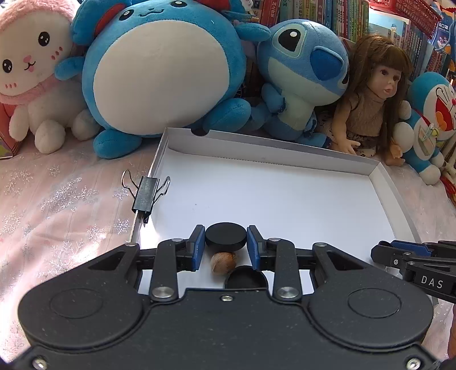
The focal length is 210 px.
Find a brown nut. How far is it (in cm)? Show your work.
Position in the image: (223, 262)
Endpoints: (210, 264), (236, 264)
Apparent size = 236 - 210 = 26 px
Real size ~ 1.9 cm
Depth = focal length * real size / apparent size = 210 * 1.9 / 26 = 15.3 cm
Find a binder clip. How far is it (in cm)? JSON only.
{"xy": [145, 194], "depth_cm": 15.2}
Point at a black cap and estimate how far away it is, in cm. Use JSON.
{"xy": [226, 238], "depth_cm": 15.3}
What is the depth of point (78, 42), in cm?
16.2
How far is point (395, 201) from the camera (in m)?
0.216
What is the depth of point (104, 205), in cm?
17.6
